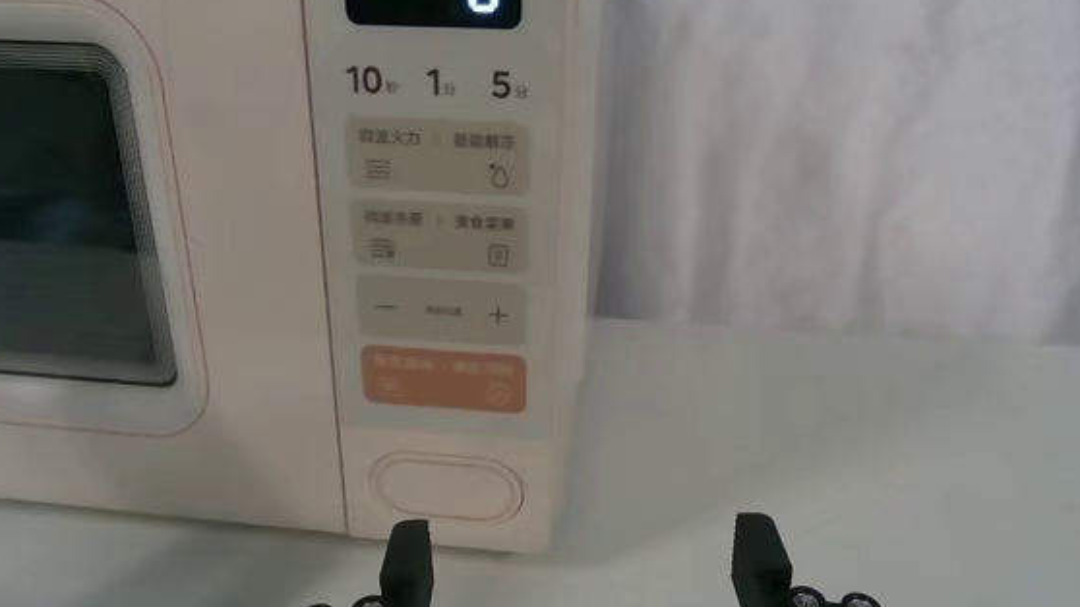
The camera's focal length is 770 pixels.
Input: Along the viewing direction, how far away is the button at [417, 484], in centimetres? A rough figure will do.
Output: 29 centimetres
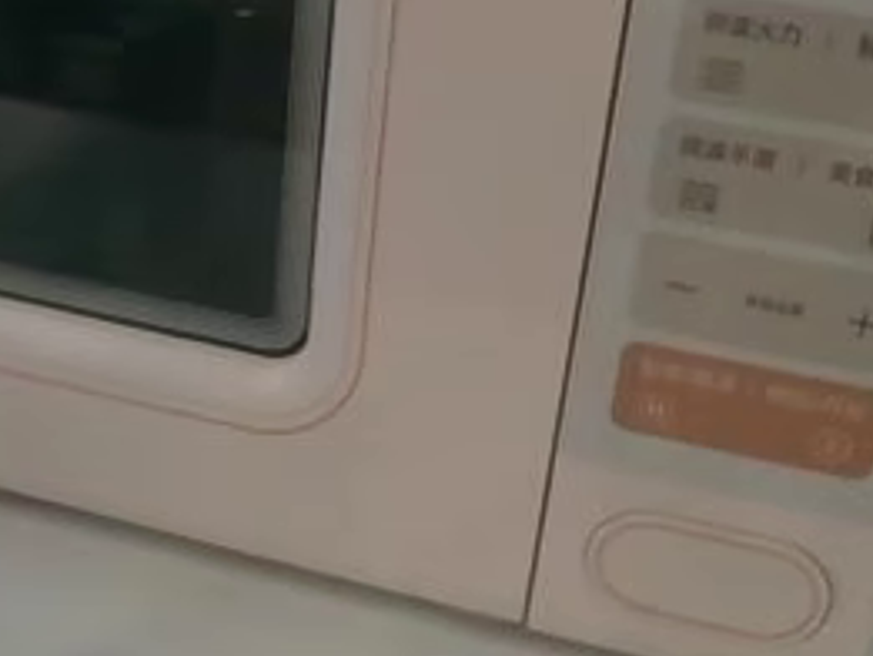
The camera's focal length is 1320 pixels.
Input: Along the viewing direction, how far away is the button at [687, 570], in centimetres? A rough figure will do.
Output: 31 centimetres
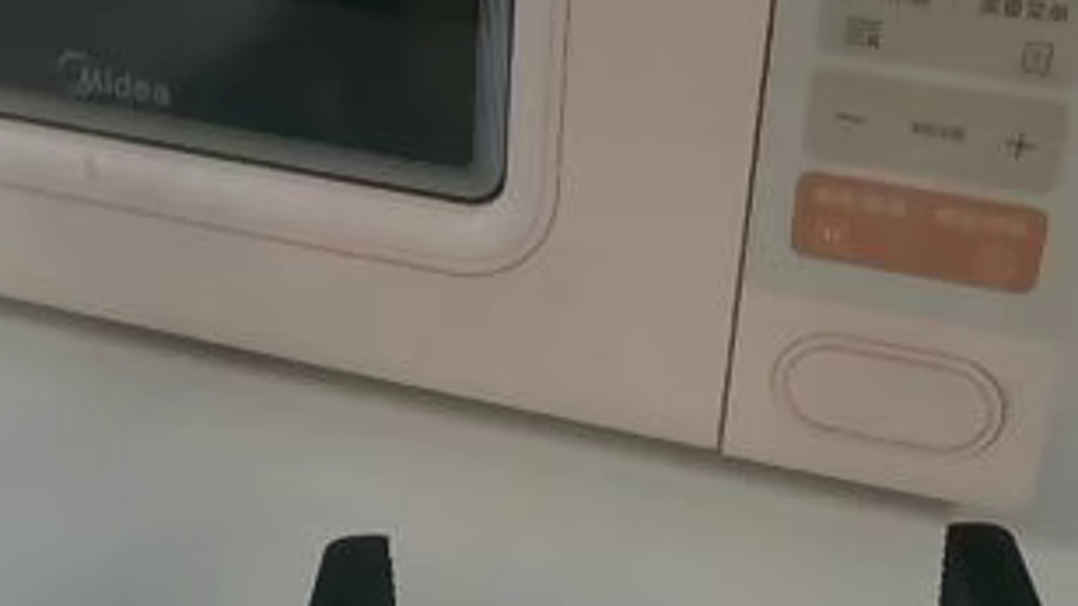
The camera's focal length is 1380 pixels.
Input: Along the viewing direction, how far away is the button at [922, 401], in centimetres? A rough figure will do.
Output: 35 centimetres
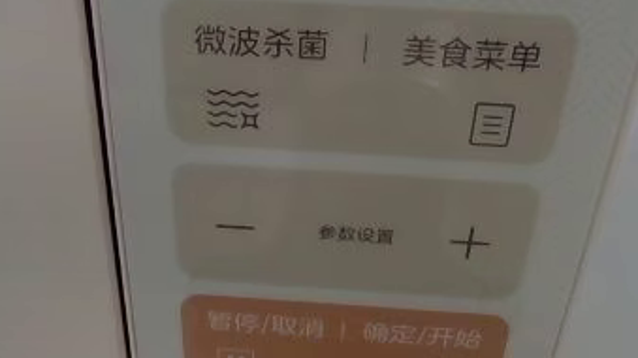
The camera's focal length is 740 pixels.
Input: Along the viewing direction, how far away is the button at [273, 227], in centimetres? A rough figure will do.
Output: 12 centimetres
